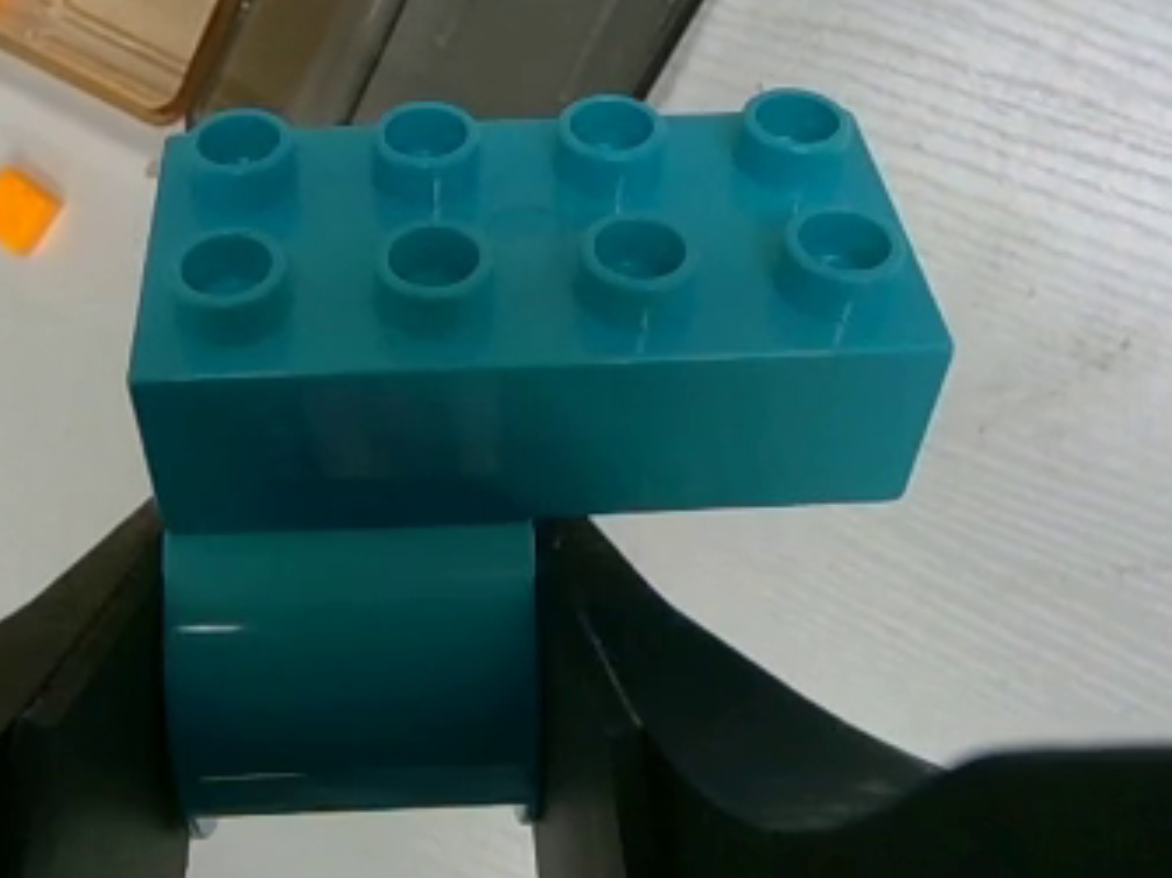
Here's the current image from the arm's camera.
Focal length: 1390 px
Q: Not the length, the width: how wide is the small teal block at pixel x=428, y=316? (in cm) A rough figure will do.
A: 4
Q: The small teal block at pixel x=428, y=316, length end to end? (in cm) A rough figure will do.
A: 7
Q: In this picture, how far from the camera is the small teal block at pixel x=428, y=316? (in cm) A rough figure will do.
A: 11
